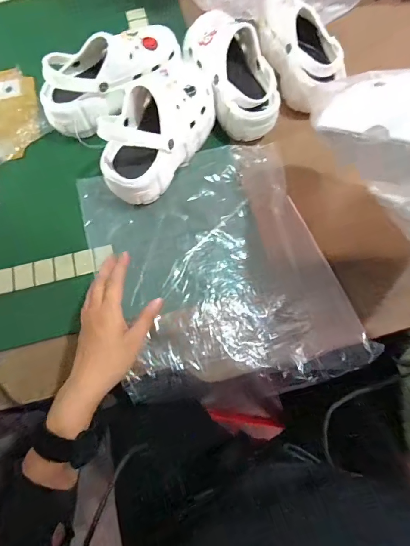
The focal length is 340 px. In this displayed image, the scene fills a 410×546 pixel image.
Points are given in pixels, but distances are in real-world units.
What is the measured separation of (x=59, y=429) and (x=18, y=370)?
188 millimetres

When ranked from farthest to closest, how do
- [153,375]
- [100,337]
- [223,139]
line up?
[223,139]
[153,375]
[100,337]

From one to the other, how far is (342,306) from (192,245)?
0.238 m

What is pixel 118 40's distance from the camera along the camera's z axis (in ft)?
1.682

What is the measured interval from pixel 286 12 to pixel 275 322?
513 millimetres

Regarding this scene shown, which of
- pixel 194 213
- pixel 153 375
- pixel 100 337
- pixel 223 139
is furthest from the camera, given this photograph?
pixel 223 139

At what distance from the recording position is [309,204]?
1.834ft

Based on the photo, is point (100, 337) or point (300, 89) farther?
point (300, 89)

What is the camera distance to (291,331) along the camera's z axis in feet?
1.639

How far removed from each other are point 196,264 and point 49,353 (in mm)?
252

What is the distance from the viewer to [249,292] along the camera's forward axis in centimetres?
50.5

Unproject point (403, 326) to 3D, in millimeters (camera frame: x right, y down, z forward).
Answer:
(268, 72, 472)

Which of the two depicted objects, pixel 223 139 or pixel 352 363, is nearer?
pixel 352 363

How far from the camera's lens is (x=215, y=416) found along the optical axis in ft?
1.557

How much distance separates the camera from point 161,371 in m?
0.468

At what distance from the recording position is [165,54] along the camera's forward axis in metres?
0.556

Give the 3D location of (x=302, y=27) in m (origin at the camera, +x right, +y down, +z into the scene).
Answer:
(0.164, -0.413, 0.570)

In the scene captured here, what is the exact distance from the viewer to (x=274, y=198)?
557 millimetres

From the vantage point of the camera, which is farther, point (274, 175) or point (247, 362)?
point (274, 175)

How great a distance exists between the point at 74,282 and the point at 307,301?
1.156ft

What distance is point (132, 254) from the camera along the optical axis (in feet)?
1.696

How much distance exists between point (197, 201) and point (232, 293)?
0.157 m

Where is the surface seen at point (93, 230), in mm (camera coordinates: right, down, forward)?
(-172, -65, 521)
